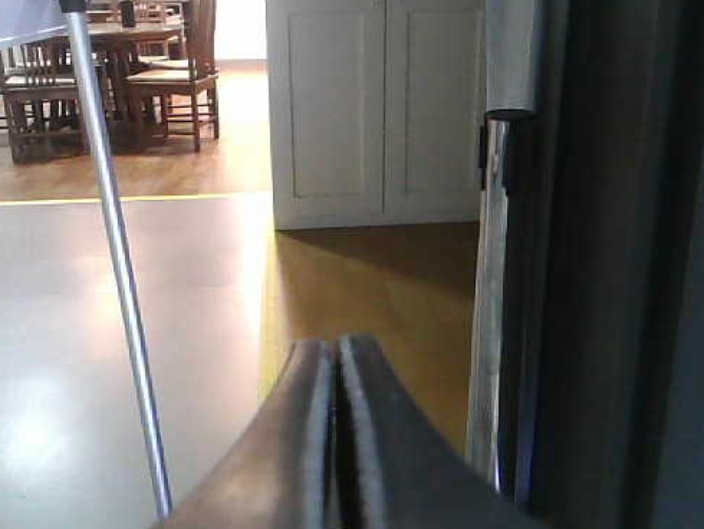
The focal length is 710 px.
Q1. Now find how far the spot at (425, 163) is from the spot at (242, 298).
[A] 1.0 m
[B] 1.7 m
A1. A

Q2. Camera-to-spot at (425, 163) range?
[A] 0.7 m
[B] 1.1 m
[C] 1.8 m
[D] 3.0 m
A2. D

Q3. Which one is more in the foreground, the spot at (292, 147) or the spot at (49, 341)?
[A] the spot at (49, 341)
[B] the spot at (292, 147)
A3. A

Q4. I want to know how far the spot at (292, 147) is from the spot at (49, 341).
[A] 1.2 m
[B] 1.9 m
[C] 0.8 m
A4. A

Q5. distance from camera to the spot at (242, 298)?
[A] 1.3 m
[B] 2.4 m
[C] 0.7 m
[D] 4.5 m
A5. B

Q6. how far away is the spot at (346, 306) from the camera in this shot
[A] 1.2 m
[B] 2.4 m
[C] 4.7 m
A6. B

